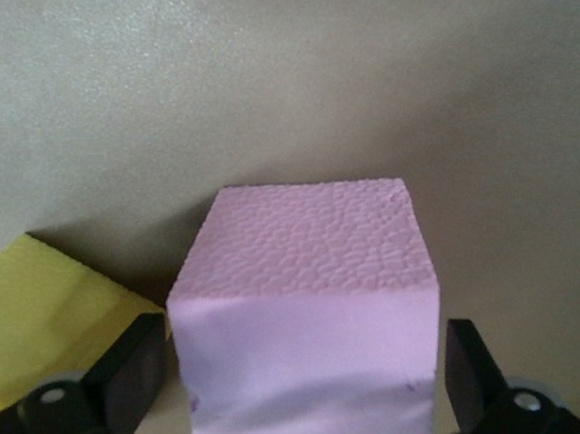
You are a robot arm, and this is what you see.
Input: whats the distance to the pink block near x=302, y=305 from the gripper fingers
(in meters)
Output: 0.063 m.
